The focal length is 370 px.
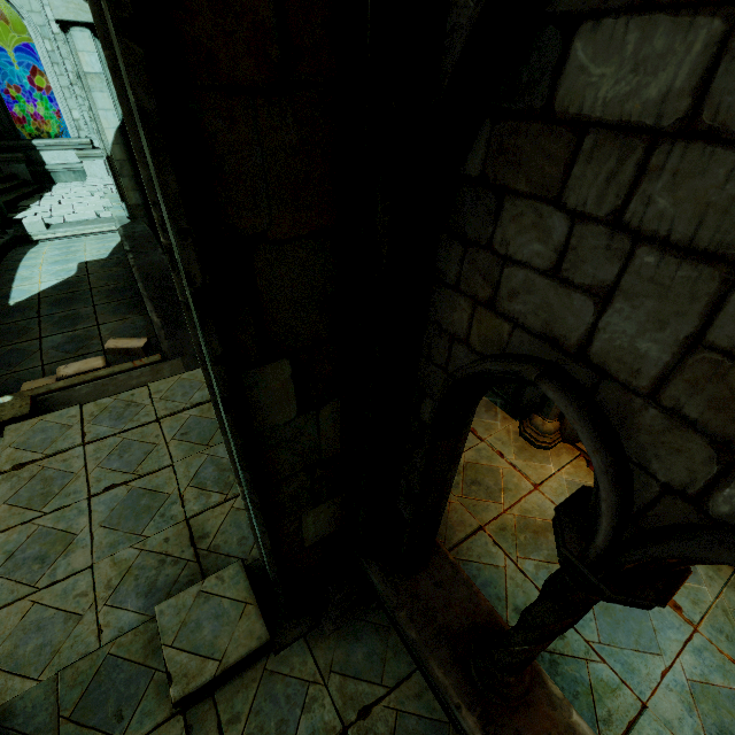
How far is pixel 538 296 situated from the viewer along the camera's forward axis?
1375mm

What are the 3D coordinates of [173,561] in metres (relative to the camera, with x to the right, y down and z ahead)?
(-1.97, 1.97, 3.75)

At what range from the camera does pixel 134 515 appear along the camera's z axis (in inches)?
163

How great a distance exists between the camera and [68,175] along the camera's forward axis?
1496 cm

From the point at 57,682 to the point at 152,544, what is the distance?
3.77ft

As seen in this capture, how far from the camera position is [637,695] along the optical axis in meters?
3.12

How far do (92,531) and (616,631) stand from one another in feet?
17.8

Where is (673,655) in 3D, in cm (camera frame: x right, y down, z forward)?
(280, 263, 336)

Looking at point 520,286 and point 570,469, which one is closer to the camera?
point 520,286

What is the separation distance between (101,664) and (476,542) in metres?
3.62

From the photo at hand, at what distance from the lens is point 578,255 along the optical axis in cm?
120

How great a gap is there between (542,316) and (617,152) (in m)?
0.54

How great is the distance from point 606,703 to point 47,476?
20.6 feet

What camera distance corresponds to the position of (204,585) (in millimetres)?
3473

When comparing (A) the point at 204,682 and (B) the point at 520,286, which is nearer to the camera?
(B) the point at 520,286

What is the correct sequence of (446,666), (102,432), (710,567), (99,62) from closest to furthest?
(446,666)
(710,567)
(102,432)
(99,62)

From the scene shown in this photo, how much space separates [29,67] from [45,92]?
3.41ft

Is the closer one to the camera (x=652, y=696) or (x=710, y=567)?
(x=652, y=696)

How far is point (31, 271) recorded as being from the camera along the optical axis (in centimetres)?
865

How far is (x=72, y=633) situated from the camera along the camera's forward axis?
3264 mm

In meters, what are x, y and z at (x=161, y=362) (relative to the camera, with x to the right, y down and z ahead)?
(-3.63, -0.09, 6.47)

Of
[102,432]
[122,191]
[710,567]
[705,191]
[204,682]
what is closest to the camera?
[705,191]

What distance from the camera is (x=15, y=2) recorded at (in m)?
12.3
